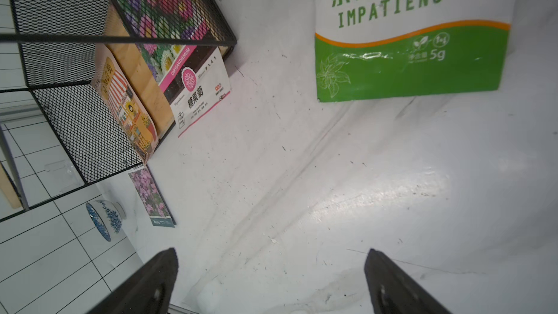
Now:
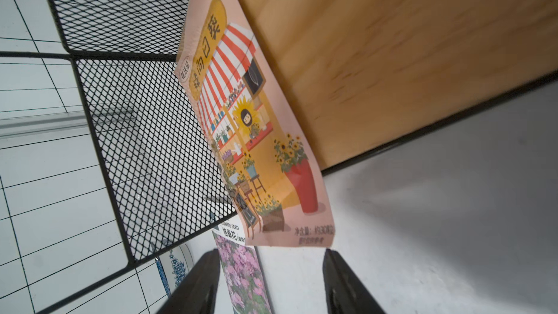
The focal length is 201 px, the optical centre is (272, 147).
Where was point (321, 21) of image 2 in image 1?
[134, 66]
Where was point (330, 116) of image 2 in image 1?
[144, 96]
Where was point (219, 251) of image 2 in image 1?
[135, 184]
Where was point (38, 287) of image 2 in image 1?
out of view
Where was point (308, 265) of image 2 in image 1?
[164, 160]
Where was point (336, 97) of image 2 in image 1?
[143, 89]
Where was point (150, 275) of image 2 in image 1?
[90, 238]
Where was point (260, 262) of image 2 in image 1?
[152, 174]
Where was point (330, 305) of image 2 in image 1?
on the gripper
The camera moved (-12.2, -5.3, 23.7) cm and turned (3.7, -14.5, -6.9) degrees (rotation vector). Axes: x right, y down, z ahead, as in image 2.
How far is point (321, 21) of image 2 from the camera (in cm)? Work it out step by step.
In image 1: (134, 66)
Lens distortion: small, but non-square pixels can throw off triangulation
Depth by eye ~ 8.3 cm
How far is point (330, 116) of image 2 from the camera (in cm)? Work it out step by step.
In image 1: (144, 96)
Lens distortion: small
With the camera's turn undone = (144, 96) rotated by (-3.7, 14.5, 6.9) degrees = (213, 104)
Disparity in x = 213 - 330 = -117 px
Pixels from centre = 213 - 272 = -59 px
Depth = (focal length * move right - pixels from centre * move ahead) / disparity = (201 * (-12.2) - (-59) * 23.7) / (-117) = (-2452.2 - (-1398.3)) / (-117) = -1053.9 / (-117) = 9.0 cm
